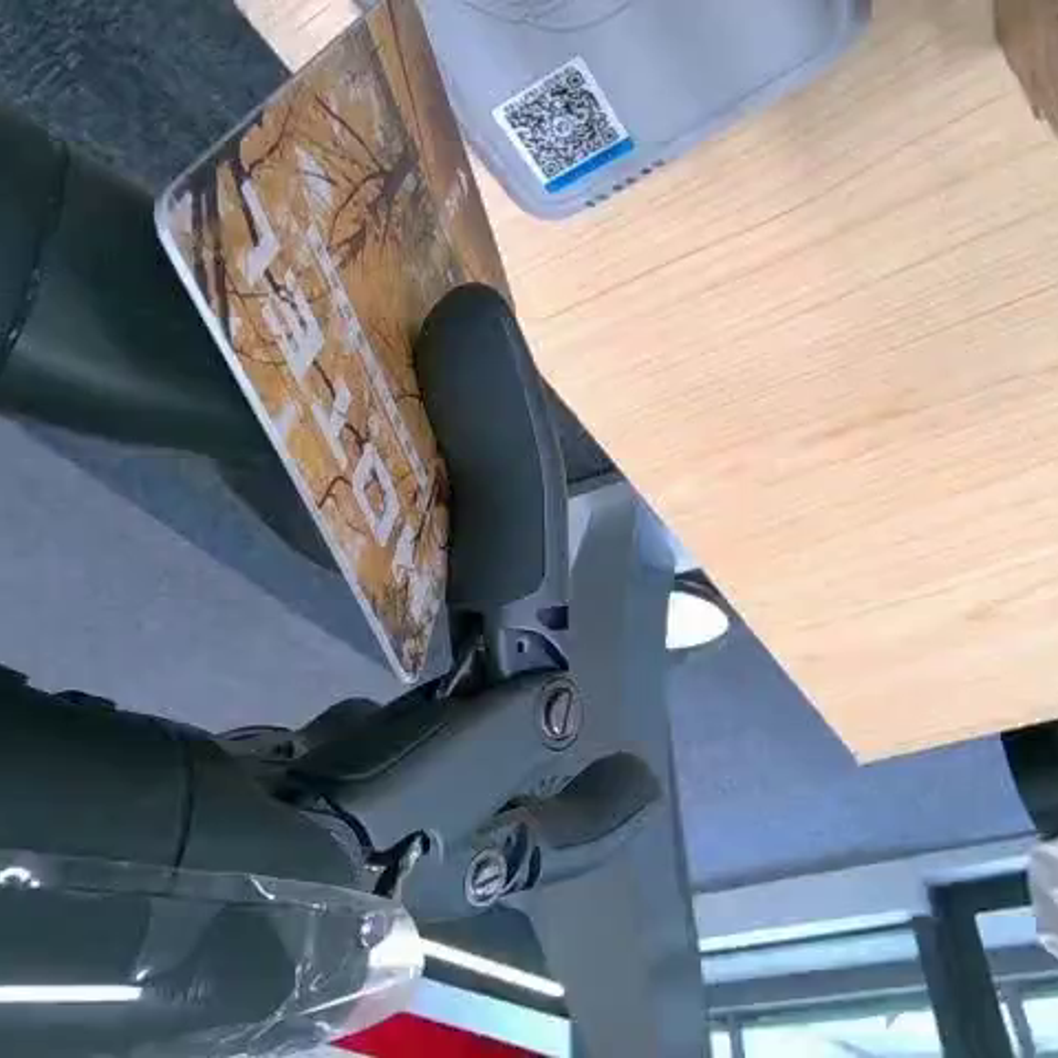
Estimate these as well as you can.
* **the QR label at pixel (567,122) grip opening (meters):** 0.02
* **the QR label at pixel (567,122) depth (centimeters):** 21
